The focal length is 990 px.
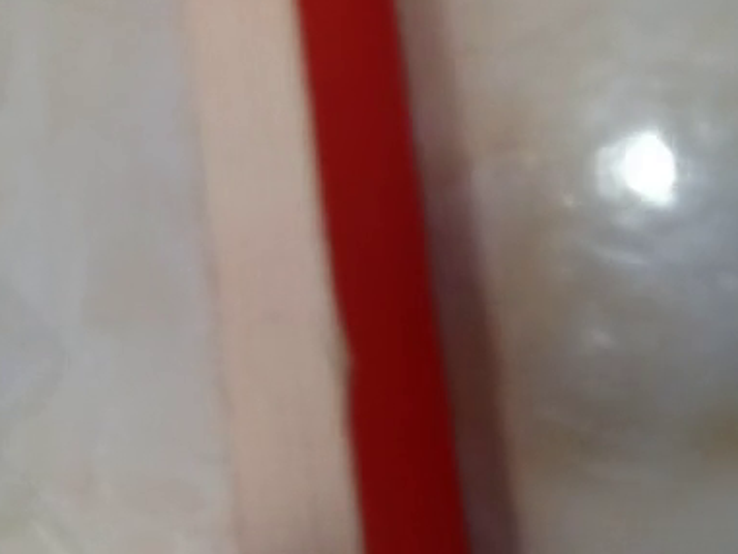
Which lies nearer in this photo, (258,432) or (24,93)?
(258,432)

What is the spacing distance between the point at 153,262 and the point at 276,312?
0.057m

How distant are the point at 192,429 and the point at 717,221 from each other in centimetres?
7.3

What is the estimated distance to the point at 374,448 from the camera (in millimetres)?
81

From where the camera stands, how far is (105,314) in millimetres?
139

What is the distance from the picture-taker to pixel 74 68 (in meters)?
0.144

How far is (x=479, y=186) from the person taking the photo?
10.6 cm

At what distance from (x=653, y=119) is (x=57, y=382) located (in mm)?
96

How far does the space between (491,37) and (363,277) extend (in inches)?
1.42

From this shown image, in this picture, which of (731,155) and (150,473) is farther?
(150,473)

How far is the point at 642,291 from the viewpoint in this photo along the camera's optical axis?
0.096m

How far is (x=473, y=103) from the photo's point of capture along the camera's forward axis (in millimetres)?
106

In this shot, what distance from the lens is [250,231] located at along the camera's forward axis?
8.3cm

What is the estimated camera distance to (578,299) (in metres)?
0.100

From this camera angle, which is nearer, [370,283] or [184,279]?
[370,283]

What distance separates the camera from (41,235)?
148 millimetres

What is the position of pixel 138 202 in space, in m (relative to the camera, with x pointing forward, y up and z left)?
(0.135, 0.010, 0.032)

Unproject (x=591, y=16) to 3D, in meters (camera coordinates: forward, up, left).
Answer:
(0.099, 0.027, -0.023)

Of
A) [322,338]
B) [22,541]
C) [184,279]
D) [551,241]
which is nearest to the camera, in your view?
[322,338]

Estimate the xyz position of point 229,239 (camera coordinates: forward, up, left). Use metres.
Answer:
(0.084, 0.003, 0.012)

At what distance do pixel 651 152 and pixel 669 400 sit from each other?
0.080 ft

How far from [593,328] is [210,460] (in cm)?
5.5

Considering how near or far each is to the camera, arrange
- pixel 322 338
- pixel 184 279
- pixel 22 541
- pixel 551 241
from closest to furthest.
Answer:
pixel 322 338 < pixel 551 241 < pixel 184 279 < pixel 22 541
